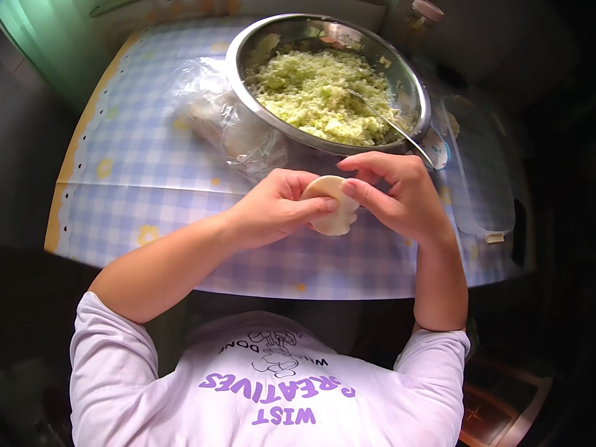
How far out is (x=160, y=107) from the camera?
28.8cm

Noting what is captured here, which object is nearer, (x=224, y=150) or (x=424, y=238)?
(x=424, y=238)

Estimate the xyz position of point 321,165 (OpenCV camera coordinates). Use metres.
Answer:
(0.033, -0.079, 0.304)

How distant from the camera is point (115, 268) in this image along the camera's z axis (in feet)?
0.607

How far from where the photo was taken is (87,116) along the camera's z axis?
26.3cm

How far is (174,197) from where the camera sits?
271 mm

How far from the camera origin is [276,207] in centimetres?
21.1

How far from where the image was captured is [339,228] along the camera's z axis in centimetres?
24.9

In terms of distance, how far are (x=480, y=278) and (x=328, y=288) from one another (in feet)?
1.089

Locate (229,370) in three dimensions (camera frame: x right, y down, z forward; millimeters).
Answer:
(-83, 191, 241)

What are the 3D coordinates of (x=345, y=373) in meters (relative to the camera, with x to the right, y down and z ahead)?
(0.086, 0.248, 0.314)

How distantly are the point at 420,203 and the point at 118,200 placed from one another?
14.90 inches

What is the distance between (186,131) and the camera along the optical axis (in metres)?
0.289

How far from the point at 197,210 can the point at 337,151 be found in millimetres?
186

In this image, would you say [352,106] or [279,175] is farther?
[352,106]

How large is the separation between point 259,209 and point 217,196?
0.327ft

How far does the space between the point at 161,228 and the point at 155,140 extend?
13.9 centimetres

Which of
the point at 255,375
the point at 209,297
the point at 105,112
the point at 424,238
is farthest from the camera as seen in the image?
the point at 209,297

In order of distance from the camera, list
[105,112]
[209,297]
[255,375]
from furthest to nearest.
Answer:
[209,297], [105,112], [255,375]

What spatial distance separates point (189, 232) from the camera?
211 millimetres

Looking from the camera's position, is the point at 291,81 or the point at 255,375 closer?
the point at 255,375

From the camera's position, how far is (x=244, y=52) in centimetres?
28.5

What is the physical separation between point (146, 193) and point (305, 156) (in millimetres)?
226
